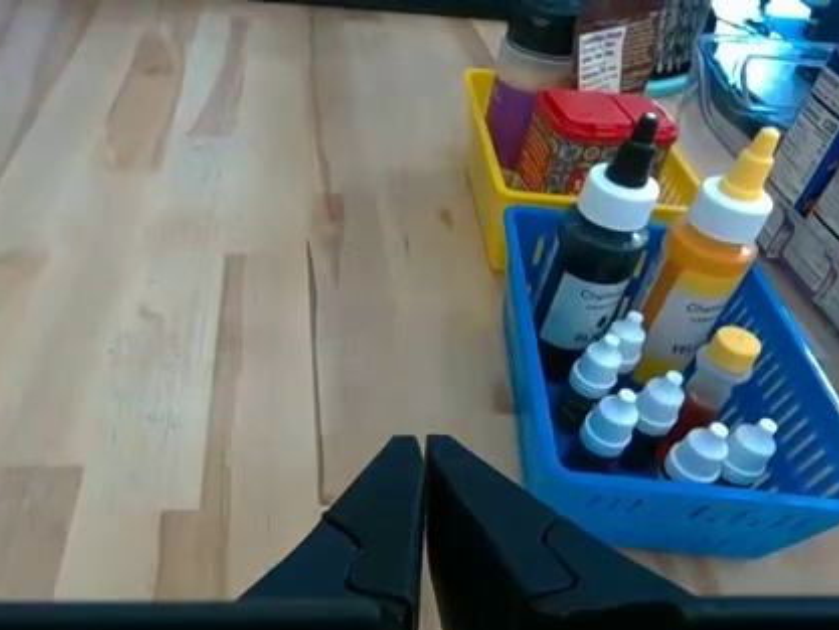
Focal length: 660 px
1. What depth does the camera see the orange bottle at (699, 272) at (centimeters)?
Around 25.7cm.
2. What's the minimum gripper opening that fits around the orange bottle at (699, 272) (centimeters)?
Around 3.4cm.
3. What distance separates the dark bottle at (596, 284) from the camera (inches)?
Around 10.2in.
